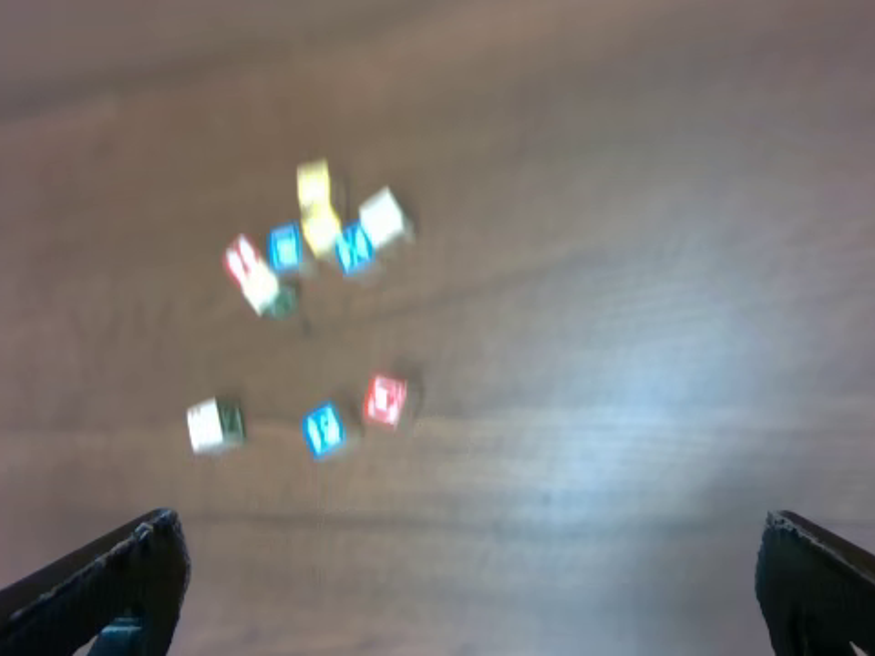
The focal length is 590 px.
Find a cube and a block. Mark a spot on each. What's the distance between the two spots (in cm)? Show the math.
Cube: pixel (212, 418), depth ≈ 48.4 cm
Block: pixel (387, 398), depth ≈ 43.6 cm
Difference across the image ≈ 15.2 cm
Depth difference = 48.4 − 43.6 = 4.8 cm
Total distance = √(difference across the image² + depth difference²) = √(15.2² + 4.8²) = 15.9 cm
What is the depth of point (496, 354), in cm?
44.7
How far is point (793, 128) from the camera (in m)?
0.411
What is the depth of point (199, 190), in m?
0.578
